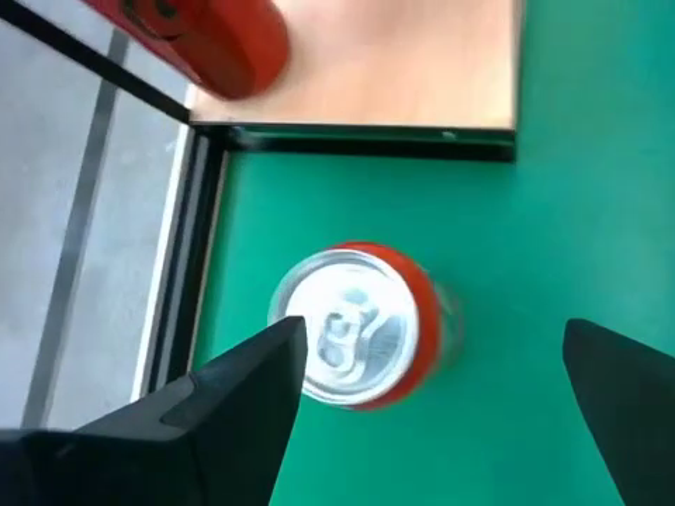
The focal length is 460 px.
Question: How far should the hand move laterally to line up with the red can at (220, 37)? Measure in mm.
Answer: Left by 95mm.

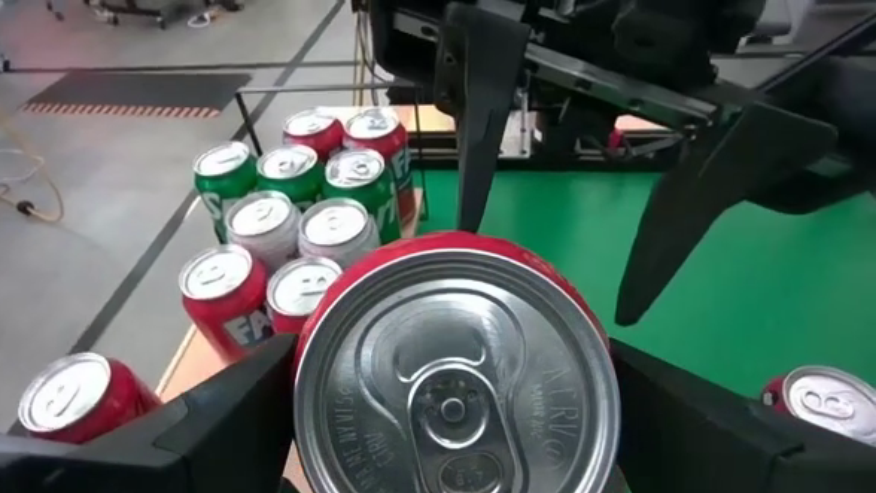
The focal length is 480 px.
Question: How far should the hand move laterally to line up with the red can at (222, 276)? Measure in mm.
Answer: Left by 143mm.

